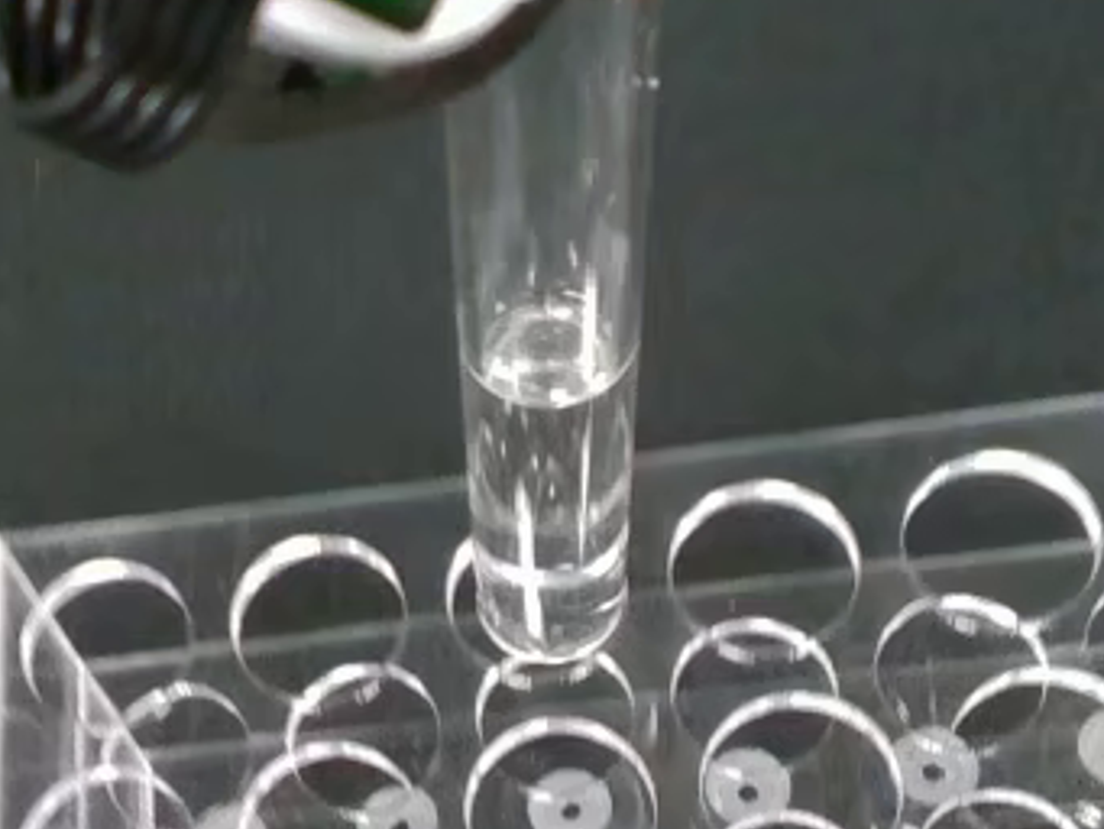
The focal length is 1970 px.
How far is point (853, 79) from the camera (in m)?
0.325
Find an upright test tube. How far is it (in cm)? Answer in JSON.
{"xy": [552, 412], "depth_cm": 17.3}
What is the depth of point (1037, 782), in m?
0.263
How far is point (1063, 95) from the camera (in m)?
0.316
